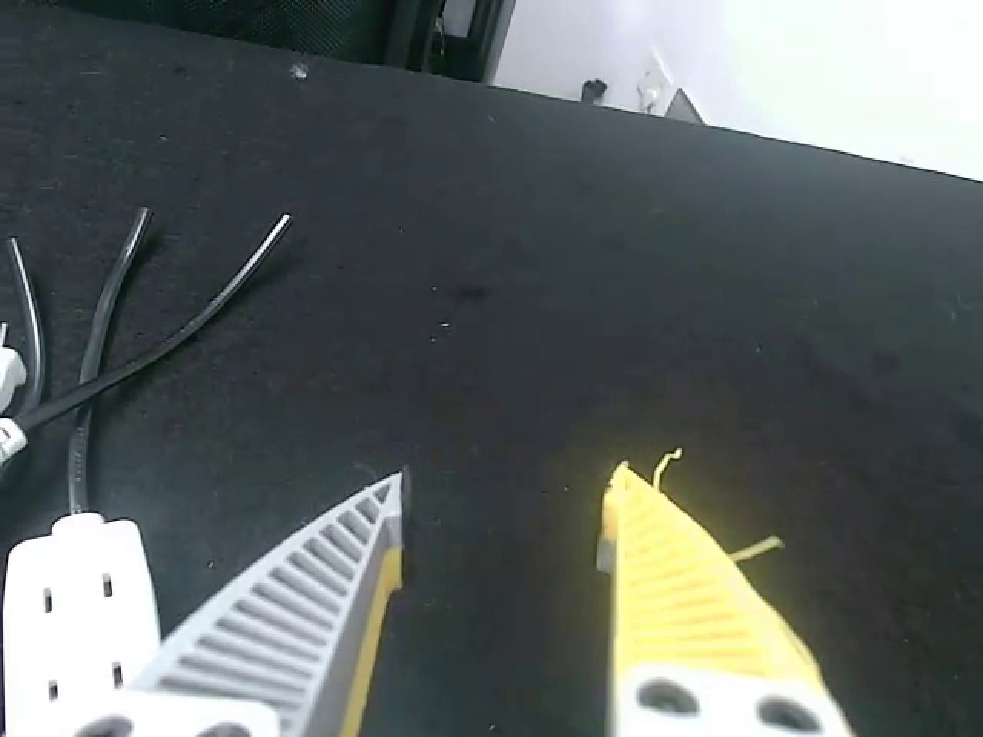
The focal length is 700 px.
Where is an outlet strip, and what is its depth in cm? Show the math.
Location: (69, 616)
Endpoints: (82, 513), (82, 694)
Size in pixels = 694 - 513 = 181 px
Actual size ~ 4.6 cm
Distance = focal length * actual size / size in pixels = 700 * 4.6 / 181 = 17.8 cm
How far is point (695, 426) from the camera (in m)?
0.28
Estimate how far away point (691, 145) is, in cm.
43.8
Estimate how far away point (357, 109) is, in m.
0.38
